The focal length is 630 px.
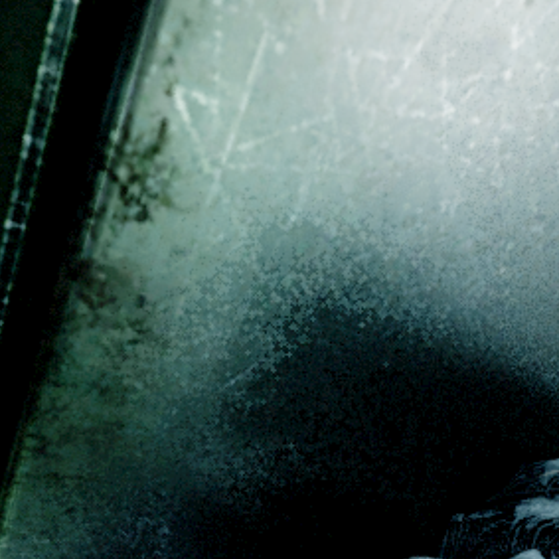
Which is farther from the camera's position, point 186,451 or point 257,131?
point 186,451

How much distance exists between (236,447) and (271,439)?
2.4 inches

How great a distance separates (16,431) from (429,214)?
661mm

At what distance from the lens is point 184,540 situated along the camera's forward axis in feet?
3.44

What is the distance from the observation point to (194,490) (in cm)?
101

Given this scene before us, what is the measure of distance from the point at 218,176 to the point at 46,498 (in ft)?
1.83

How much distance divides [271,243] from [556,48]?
1.38 feet

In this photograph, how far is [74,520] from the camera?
0.96 m

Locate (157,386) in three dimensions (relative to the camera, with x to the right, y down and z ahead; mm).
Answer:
(-183, 161, 904)

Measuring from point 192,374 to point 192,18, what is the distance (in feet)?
1.49

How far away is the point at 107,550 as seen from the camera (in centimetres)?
100

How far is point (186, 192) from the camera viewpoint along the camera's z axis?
0.81 m

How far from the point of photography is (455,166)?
91cm

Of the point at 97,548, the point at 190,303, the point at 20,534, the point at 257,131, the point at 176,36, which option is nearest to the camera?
the point at 176,36

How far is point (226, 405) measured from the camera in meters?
0.96

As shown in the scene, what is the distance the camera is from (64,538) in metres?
0.96

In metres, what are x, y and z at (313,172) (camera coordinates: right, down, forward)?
(0.04, -0.13, 0.85)

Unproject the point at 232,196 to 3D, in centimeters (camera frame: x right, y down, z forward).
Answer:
(-7, -10, 83)

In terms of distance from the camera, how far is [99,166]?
761mm

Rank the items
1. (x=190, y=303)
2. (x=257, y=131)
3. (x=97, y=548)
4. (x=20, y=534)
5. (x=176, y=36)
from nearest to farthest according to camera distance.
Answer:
(x=176, y=36), (x=257, y=131), (x=190, y=303), (x=20, y=534), (x=97, y=548)

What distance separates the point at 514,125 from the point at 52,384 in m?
0.71

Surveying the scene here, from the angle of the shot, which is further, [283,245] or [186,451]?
[186,451]
